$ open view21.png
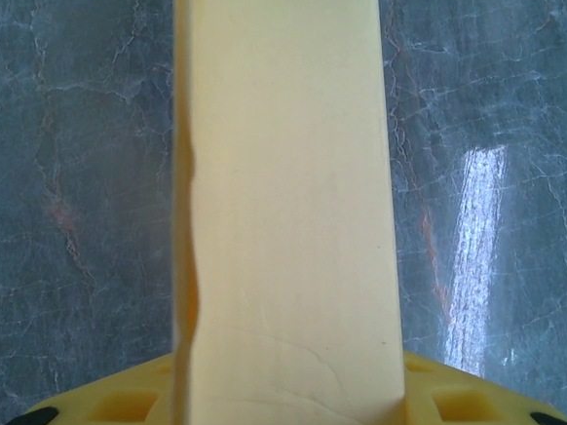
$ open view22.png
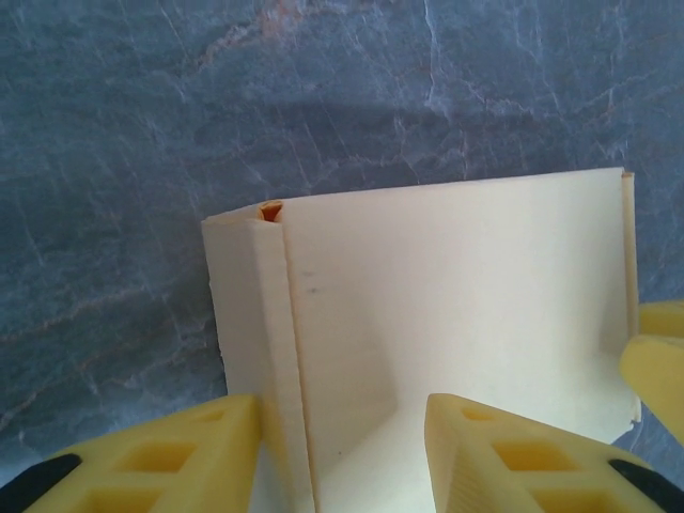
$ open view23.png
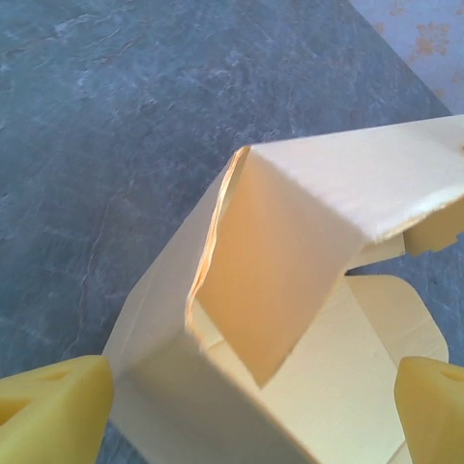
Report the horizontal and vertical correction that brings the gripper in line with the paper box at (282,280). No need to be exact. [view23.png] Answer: right 1 cm / up 3 cm
